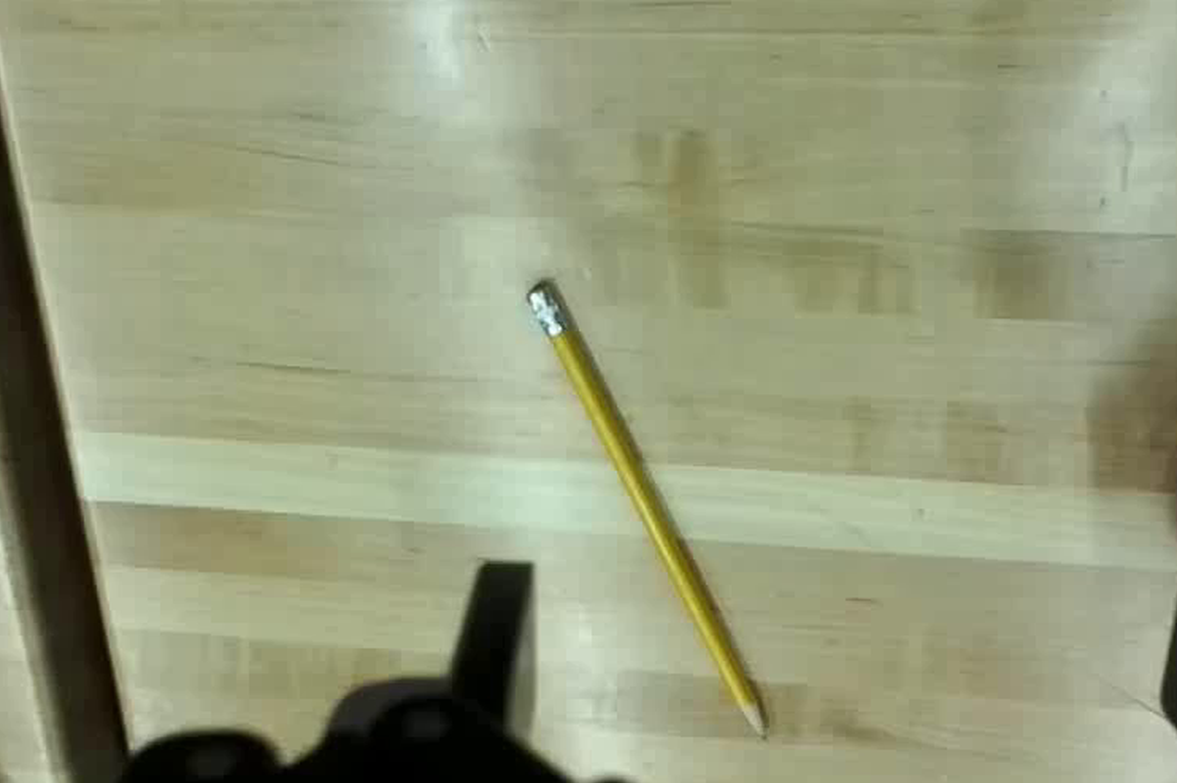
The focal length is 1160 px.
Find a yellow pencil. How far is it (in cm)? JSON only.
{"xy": [548, 306], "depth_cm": 35.7}
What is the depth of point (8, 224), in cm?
38.6
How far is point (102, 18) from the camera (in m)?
0.347
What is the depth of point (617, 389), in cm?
37.0
